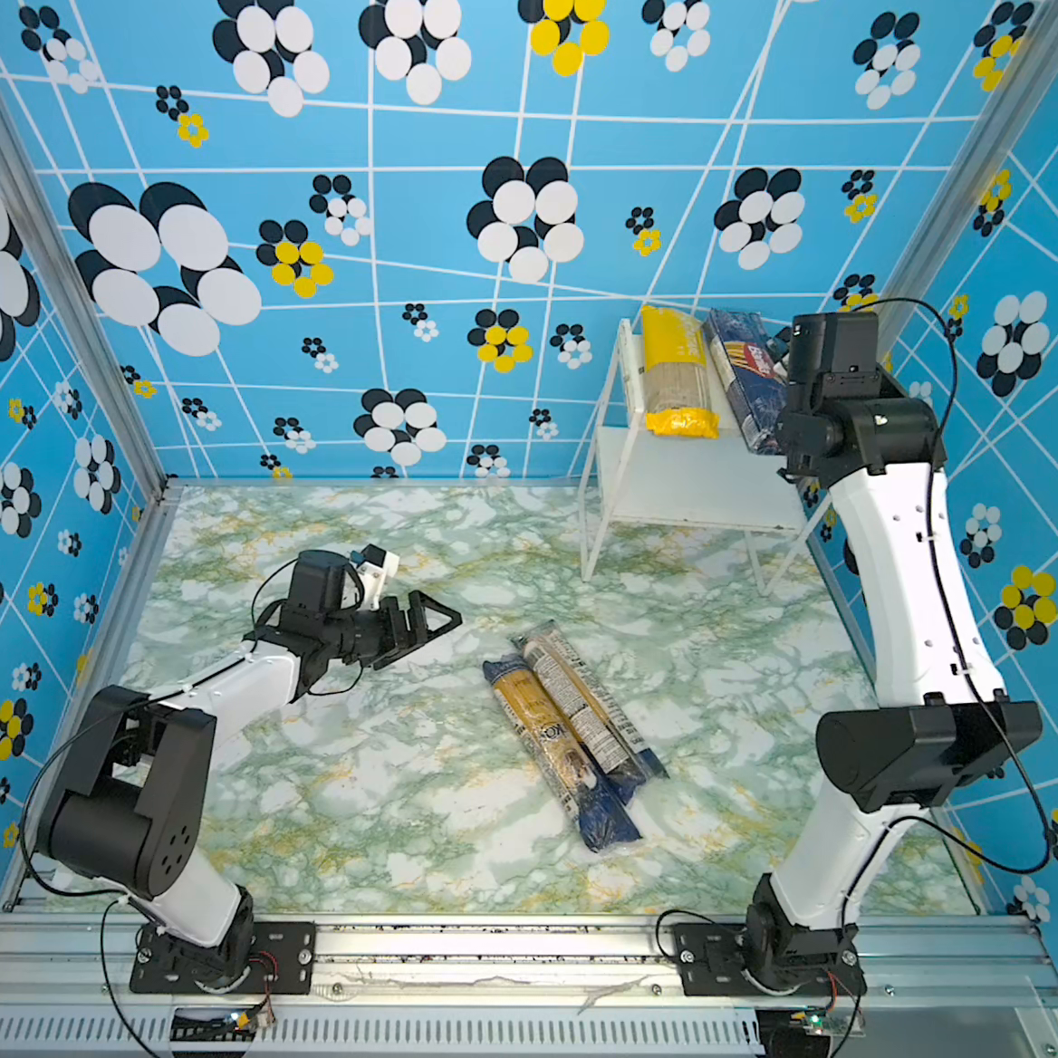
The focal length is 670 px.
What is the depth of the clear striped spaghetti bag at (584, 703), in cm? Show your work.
Real size ~ 25.1 cm
Endpoints: (525, 630), (643, 776)
Size in pixels = sqrt((643 - 525)**2 + (776 - 630)**2) = 188 px
Depth = focal length * real size / size in pixels = 670 * 25.1 / 188 = 89.5 cm
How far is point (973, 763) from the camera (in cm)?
47.6
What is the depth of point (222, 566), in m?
1.11
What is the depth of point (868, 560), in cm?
51.4
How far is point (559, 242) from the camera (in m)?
0.92
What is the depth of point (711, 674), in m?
0.98
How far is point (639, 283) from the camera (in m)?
0.97
